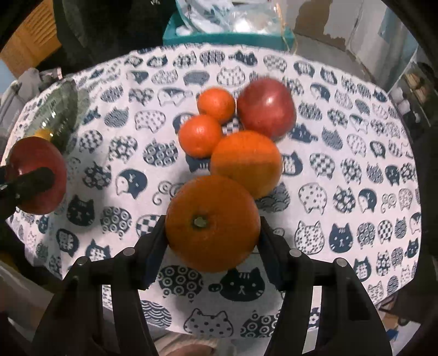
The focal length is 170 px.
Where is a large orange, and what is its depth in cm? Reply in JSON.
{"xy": [212, 223], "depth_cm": 8.3}
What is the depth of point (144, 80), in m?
0.224
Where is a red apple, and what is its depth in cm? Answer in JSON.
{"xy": [265, 107], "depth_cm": 14.0}
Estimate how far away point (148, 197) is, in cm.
17.1
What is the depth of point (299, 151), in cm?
18.5
